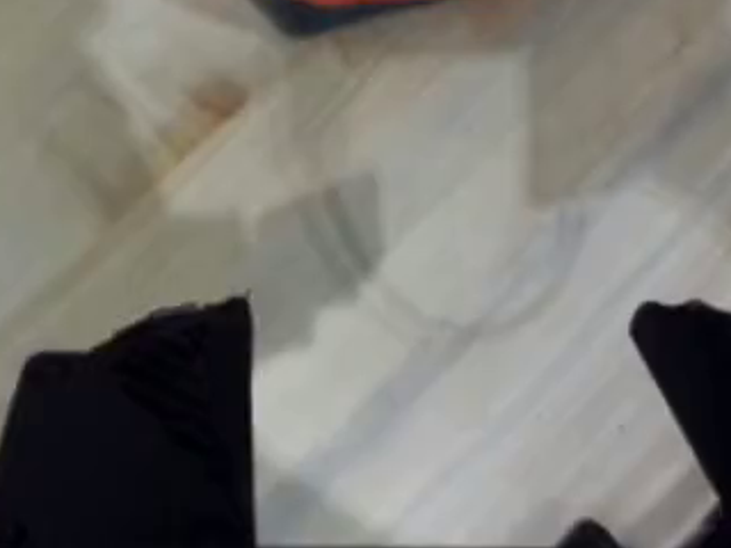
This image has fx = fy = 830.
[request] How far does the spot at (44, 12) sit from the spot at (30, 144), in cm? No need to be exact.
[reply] 5 cm
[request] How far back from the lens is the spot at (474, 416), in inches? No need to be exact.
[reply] 16 in
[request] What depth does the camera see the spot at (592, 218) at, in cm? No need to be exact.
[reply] 43 cm
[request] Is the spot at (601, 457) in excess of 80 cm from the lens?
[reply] no
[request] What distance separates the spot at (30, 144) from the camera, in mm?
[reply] 289 mm
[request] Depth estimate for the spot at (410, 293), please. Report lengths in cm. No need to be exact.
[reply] 38 cm
